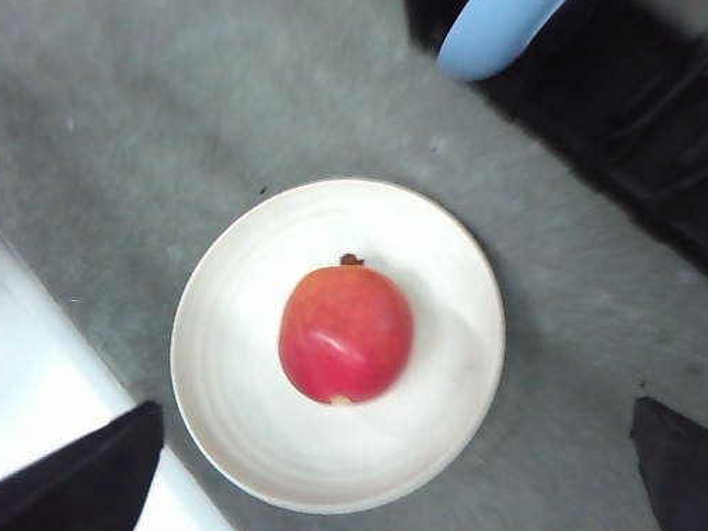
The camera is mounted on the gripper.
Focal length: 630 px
[INFO] viewer distance to the surface at <583, 400>: 36.6 cm
[INFO] the surface at <362, 348> or the surface at <379, 432> farther away: the surface at <379, 432>
[INFO] lens-to-surface at <492, 484> distance: 36.2 cm
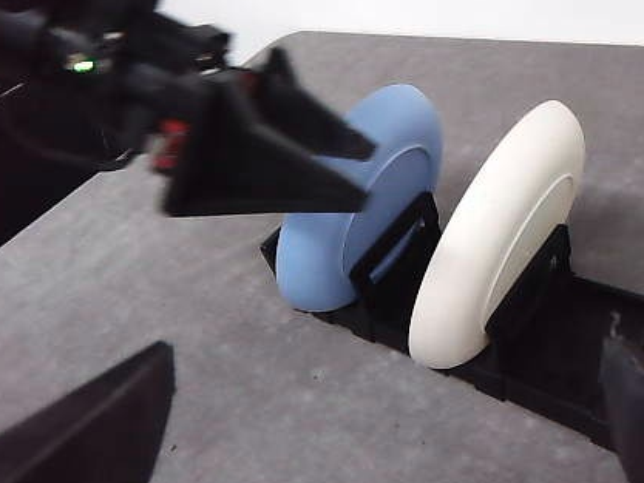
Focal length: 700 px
[INFO] viewer distance to the surface at <627, 136>: 64.7 cm
[INFO] the surface at <130, 446> or the surface at <536, 364> farther away: the surface at <536, 364>
[INFO] lens-to-surface at <433, 411> distance: 50.9 cm
